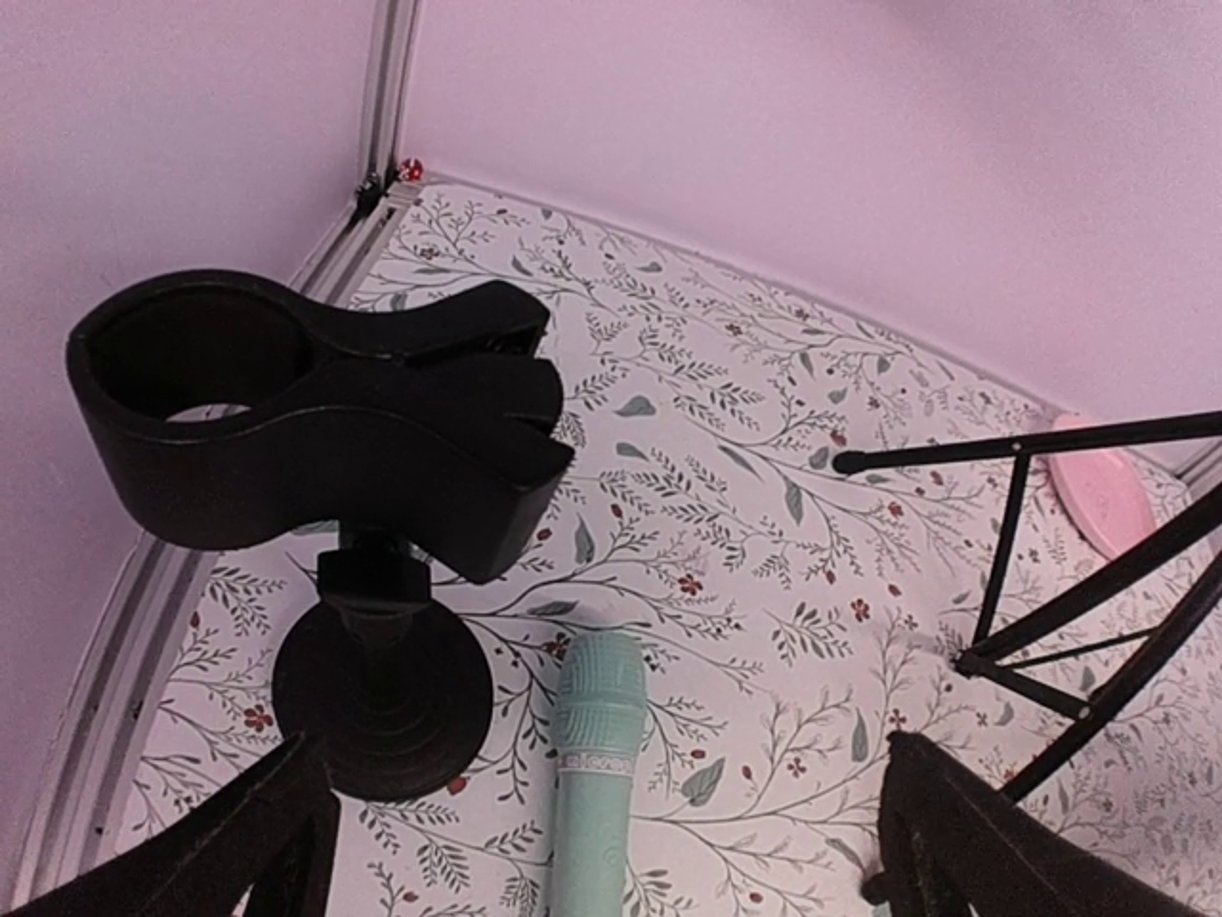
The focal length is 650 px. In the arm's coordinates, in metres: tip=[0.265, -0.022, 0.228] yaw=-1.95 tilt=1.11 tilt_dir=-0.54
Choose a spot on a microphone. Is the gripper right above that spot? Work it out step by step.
Microphone: at (600, 705)
Where the gripper would land: (461, 830)
Error right in the image ~ 0.056 m
Error up in the image ~ 0.060 m
Image right, in the arm's axes = (cos(yaw), sin(yaw)) = (cos(-1.95), sin(-1.95)) = (-0.370, -0.929)
Image up, in the arm's axes = (-sin(yaw), cos(yaw)) = (0.929, -0.370)
Move = error right * image right + error up * image up = 0.056 * (-0.370, -0.929) + 0.060 * (0.929, -0.370) = (0.035, -0.074) m
Target = tip + move = (0.265, -0.022) + (0.035, -0.074) = (0.300, -0.096) m
Length of the move = sqrt(0.035**2 + (-0.074)**2) = 0.082 m
Lined up (within 0.02 m)? 0.082 >= 0.02, so no
